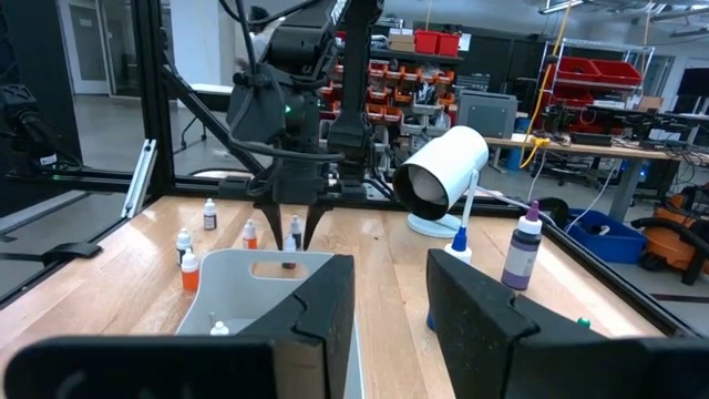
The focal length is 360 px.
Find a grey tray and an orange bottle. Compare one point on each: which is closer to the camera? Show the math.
Grey tray: pixel (239, 295), depth ≈ 36.5 cm
Orange bottle: pixel (191, 265), depth ≈ 40.6 cm
Comparison: 36.5 < 40.6
Closer to the camera: grey tray
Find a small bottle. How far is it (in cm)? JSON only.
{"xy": [525, 242], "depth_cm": 45.0}
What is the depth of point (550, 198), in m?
0.71
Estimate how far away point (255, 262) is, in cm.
35.8
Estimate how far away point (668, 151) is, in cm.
242.2
